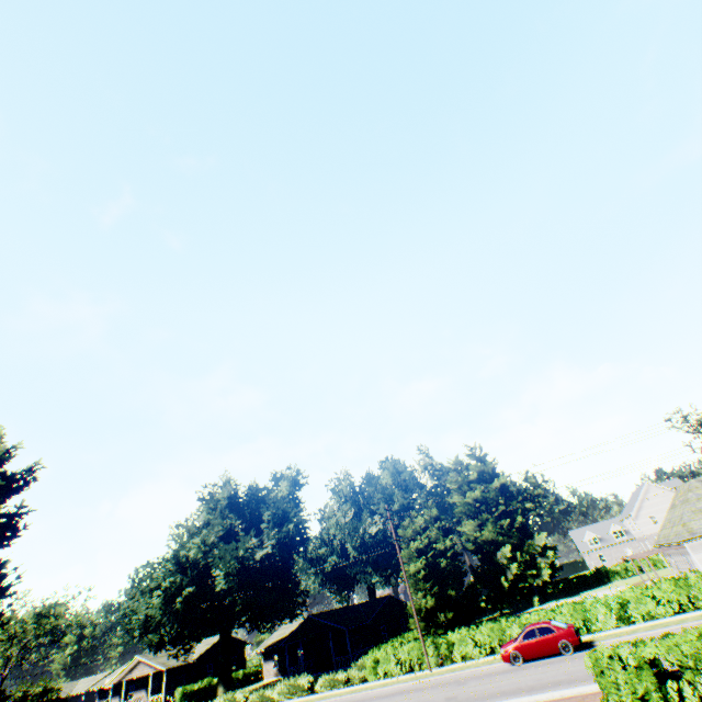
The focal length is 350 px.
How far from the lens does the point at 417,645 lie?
2783 cm

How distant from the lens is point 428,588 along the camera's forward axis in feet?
131

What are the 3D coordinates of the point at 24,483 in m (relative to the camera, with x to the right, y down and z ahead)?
(-17.11, 6.93, 18.41)

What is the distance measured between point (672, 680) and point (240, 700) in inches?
1428

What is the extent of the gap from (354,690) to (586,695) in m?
21.4

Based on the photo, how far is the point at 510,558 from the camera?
52469 mm

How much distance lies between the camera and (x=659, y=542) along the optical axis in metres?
36.1

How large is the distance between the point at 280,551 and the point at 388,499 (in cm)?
2588

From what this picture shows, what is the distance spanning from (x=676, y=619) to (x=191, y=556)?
43.6 metres

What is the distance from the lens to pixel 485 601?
5238cm

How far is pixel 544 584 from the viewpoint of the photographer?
51.0 meters

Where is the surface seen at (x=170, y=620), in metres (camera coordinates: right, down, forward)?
(-19.00, 28.36, 36.97)

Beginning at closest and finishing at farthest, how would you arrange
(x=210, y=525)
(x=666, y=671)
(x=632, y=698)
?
1. (x=632, y=698)
2. (x=666, y=671)
3. (x=210, y=525)

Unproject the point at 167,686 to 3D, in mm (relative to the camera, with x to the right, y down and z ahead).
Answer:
(-26041, 47496, 49750)

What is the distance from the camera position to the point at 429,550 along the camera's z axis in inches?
1630

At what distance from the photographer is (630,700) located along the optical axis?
10898 mm

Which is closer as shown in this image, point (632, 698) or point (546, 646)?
point (632, 698)

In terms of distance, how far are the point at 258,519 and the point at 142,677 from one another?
32.7 m

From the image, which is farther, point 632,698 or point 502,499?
point 502,499

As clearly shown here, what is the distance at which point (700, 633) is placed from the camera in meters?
11.3

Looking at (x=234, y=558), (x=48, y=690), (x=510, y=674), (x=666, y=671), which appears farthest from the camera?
(x=48, y=690)

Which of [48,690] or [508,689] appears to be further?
[48,690]

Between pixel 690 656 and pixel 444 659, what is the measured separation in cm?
2101
